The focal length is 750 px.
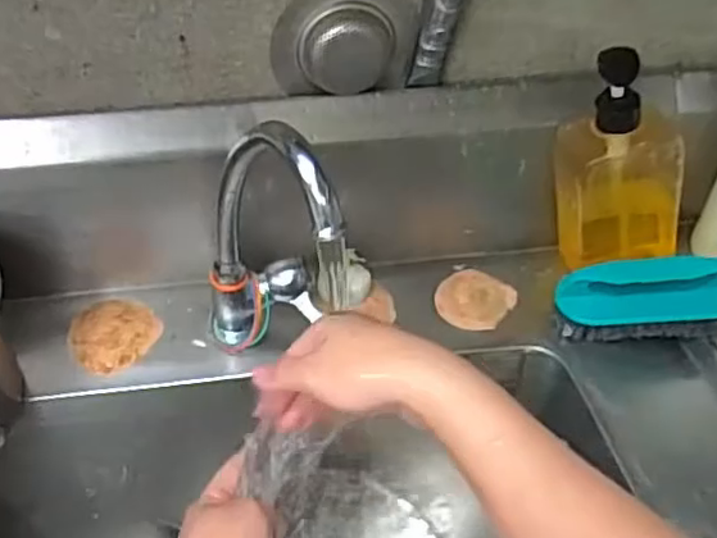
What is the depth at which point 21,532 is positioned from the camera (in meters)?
0.67

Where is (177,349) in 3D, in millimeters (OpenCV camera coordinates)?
(-144, 63, 583)

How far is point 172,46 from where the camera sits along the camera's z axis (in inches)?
20.28

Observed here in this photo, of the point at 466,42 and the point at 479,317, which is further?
the point at 479,317

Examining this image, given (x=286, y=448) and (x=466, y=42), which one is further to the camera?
(x=466, y=42)

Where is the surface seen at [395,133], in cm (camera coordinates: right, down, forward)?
(2.8, -10.5, 57.6)

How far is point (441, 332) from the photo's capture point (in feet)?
2.08

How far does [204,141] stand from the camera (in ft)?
1.79

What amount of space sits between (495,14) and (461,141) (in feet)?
0.32

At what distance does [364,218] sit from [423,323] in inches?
3.97

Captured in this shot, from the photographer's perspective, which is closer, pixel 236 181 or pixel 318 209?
pixel 318 209

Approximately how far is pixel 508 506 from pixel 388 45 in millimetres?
339

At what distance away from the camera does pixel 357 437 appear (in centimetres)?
68.5

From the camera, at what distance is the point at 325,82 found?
54.2cm

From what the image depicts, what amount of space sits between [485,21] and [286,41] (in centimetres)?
15.0

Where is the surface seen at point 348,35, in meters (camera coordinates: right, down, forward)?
(-0.008, -0.168, 0.524)

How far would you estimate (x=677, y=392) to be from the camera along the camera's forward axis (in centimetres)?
60.8

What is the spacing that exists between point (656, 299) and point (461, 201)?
0.17 metres

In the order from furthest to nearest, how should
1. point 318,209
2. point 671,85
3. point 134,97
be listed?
1. point 671,85
2. point 134,97
3. point 318,209

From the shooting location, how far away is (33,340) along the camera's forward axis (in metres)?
0.62

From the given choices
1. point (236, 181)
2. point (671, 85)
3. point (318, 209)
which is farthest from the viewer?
point (671, 85)

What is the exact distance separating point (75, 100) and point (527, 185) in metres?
0.37

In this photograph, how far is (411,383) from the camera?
0.37 m
